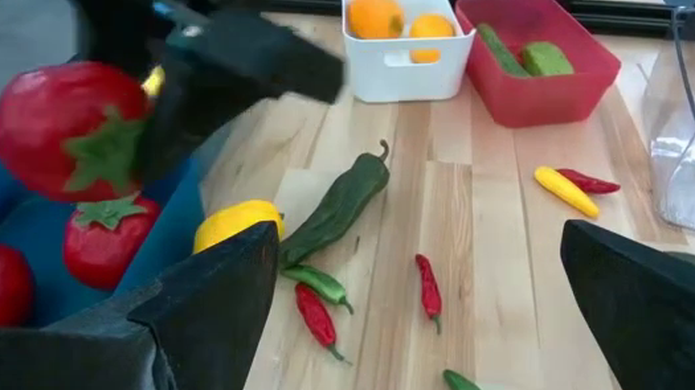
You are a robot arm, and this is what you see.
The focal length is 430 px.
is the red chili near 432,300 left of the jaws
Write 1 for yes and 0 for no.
0
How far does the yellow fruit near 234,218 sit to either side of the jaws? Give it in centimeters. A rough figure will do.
Left: 12 cm.
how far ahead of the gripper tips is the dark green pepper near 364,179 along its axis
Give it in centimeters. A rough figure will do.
Around 24 cm.
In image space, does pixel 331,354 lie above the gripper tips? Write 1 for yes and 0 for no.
0.
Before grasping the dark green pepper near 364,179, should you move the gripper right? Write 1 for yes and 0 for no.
0
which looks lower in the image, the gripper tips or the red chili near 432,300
The red chili near 432,300.
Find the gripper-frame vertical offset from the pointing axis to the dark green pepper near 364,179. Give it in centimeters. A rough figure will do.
Down: 8 cm.
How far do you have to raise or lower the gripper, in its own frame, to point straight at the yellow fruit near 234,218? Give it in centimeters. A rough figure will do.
Down: 8 cm.
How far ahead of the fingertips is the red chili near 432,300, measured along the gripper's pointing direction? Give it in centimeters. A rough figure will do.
Around 16 cm.
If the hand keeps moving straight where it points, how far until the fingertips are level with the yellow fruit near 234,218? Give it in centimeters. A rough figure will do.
Around 18 cm.
